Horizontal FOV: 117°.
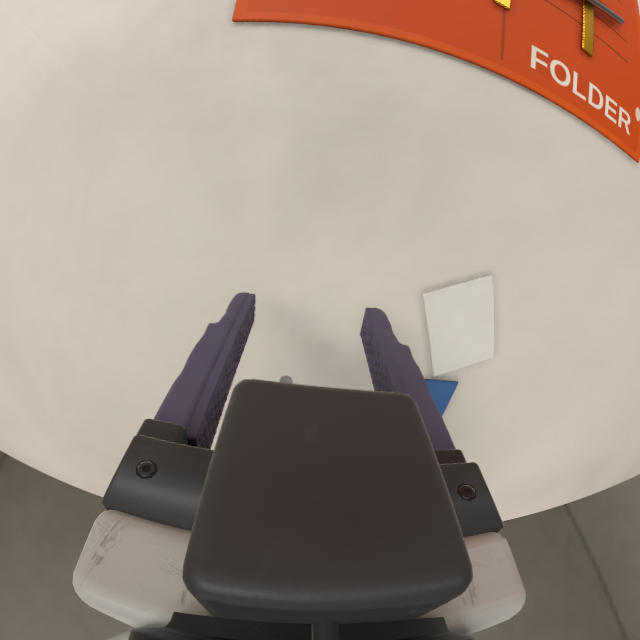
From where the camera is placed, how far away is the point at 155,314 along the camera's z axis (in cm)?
22.3

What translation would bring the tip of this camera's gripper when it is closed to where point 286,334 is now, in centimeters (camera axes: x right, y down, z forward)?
(-1.9, 1.4, 6.5)

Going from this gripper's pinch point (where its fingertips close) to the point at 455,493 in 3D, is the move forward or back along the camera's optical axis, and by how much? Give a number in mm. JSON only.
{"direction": "back", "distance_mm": 113}

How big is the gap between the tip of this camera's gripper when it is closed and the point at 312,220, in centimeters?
6.7

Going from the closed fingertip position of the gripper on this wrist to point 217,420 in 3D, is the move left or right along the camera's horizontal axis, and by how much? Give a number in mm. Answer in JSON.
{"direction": "left", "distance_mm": 28}

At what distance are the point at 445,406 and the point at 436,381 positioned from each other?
35mm

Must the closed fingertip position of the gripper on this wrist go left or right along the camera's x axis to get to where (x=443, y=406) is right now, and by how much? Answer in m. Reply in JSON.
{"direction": "right", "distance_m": 0.121}

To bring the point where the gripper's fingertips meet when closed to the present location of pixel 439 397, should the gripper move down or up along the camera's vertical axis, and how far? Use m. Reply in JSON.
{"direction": "down", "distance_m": 0.073}

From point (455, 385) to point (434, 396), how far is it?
2.1 cm

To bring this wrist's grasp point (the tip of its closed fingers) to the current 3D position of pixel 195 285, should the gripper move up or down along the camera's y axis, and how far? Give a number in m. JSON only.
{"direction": "up", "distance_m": 0.022}

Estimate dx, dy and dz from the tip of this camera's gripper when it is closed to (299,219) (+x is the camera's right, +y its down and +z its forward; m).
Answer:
(-0.007, -0.062, 0.026)

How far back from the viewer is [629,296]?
0.729ft

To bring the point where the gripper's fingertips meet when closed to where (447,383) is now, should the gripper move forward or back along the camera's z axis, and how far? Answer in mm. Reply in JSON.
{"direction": "forward", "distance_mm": 87}

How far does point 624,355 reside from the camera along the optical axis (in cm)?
25.9

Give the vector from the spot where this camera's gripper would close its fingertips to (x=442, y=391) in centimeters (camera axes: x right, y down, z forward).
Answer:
(11.5, 6.7, 9.2)

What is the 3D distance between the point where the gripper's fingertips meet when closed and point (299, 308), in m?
0.056

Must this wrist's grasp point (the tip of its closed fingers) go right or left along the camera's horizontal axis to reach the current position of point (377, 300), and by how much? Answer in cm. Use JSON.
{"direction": "right", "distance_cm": 4.7}

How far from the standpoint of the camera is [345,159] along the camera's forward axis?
0.177 m

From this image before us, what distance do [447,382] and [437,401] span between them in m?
0.022

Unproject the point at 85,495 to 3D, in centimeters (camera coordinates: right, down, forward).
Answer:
(-177.4, 132.8, 163.1)
